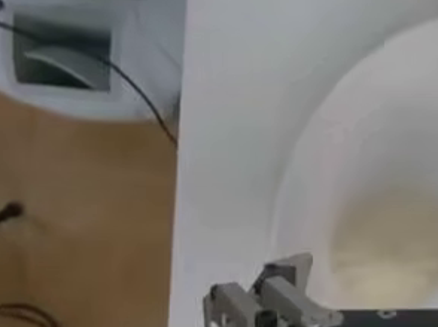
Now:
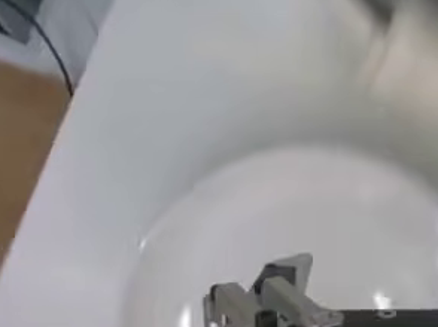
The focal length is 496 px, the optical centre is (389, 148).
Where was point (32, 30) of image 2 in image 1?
[110, 73]
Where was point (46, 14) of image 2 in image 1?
[118, 52]
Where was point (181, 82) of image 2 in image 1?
[292, 26]
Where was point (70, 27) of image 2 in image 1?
[143, 61]
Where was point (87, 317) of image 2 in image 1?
hidden
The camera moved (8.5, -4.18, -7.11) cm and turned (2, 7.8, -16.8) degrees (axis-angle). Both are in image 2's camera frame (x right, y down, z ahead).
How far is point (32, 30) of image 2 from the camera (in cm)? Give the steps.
Same point in image 1: (110, 73)
Lens distortion: too large to triangulate
Depth ~ 86.0 cm
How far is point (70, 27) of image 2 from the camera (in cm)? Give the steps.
Same point in image 1: (143, 61)
Lens distortion: small
Without the rotation = (143, 61) rotated by (-2, -7.8, 16.8) degrees = (93, -10)
Parallax in y = -10 - 27 = -37 px
Pixels from centre = -10 - 148 = -158 px
Depth = (focal length * move down - pixels from centre * move ahead) / parallax = (496 * (-4.18) - (-158) * (-7.11)) / (-37) = (-2073.28 - 1123.38) / (-37) = -3196.66 / (-37) = 86.4 cm
